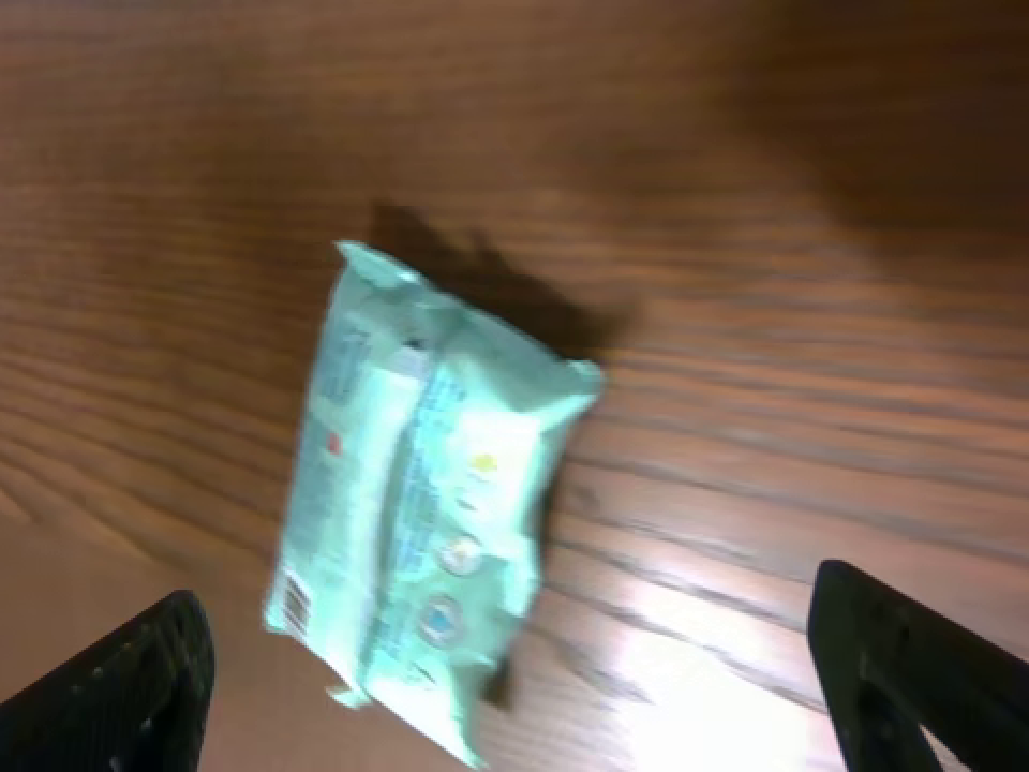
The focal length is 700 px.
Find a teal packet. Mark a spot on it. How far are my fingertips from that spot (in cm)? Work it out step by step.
Where the fingertips would meet: pixel (489, 638), depth ≈ 9.5 cm
Teal packet: pixel (446, 404), depth ≈ 16.2 cm
Ahead = object depth − fingertip depth = 16.2 − 9.5 = 6.7 cm
Right of the fingertips ≈ -1.0 cm
Down from the fingertips ≈ -3.0 cm
Distance = √(ahead² + right² + down²) = √(6.7² + (-1.0)² + (-3.0)²) = 7.4 cm
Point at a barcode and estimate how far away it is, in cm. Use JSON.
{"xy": [294, 597], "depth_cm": 19.3}
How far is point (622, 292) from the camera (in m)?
0.177
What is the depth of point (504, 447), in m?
0.156
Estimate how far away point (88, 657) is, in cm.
7.1
